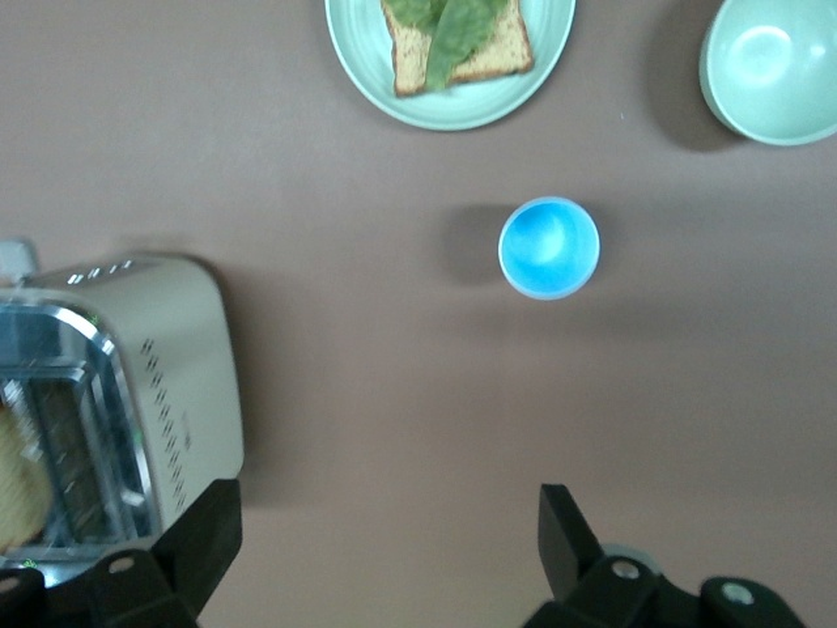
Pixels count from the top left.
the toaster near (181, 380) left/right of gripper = Left.
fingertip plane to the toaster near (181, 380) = 24 cm.
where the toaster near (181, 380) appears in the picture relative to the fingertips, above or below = Above.
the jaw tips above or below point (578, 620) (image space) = Above.
